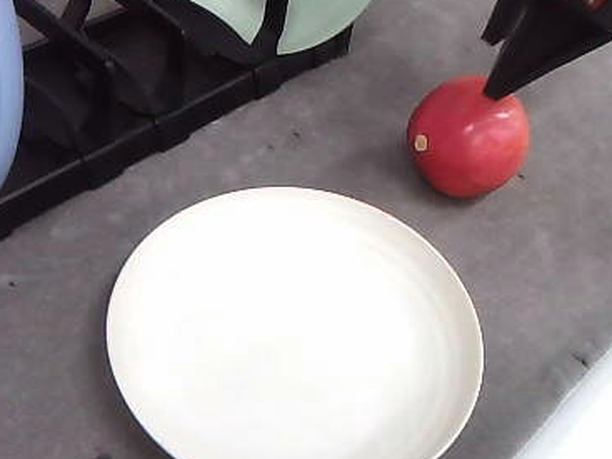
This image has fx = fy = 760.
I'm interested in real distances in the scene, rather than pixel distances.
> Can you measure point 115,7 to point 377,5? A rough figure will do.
22cm.
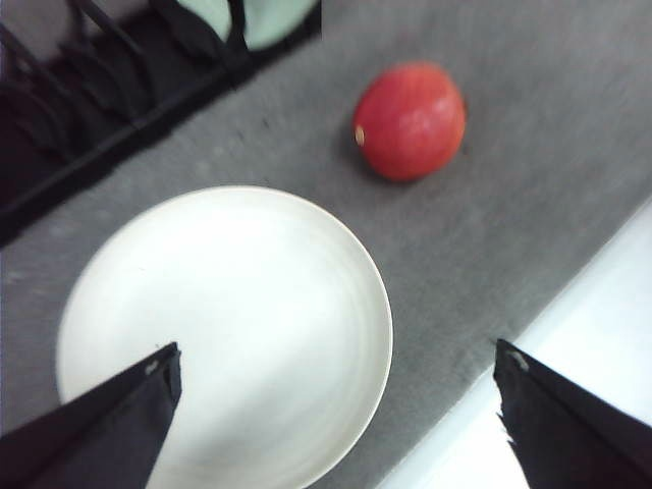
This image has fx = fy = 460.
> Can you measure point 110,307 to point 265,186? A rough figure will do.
14cm.
